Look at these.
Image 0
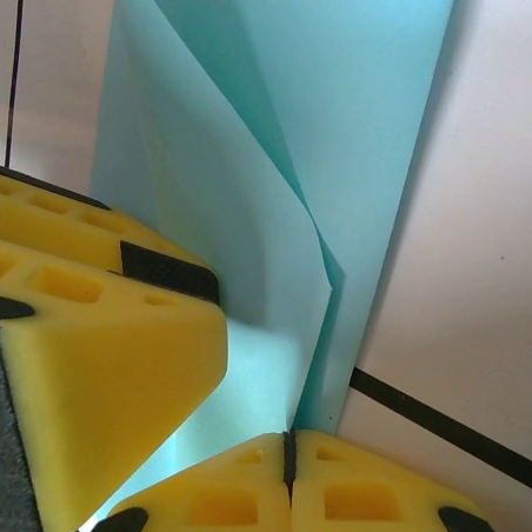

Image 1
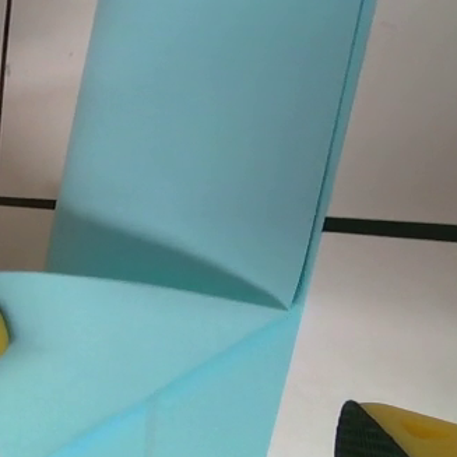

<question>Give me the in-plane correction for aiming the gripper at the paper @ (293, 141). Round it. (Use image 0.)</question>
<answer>That's 0 centimetres right and 6 centimetres up.</answer>
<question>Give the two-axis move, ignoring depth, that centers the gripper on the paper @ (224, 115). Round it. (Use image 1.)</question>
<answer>The move is 2 centimetres right and 3 centimetres up.</answer>
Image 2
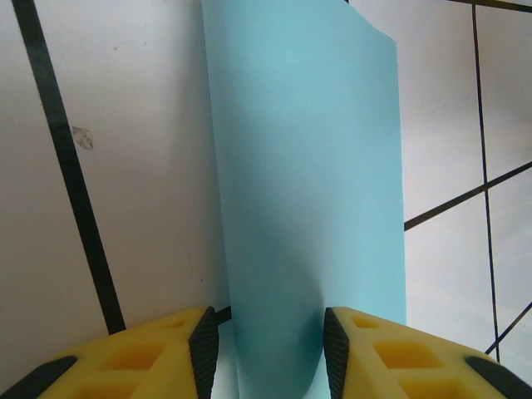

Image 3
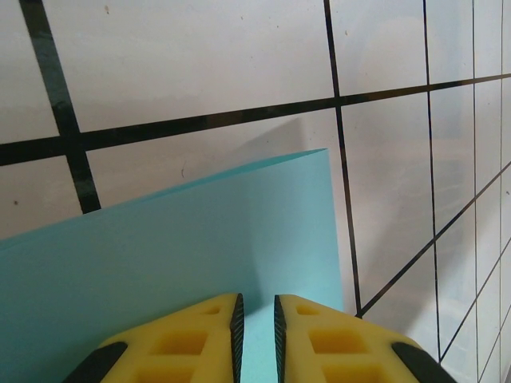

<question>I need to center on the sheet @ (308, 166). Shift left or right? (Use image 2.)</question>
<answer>right</answer>
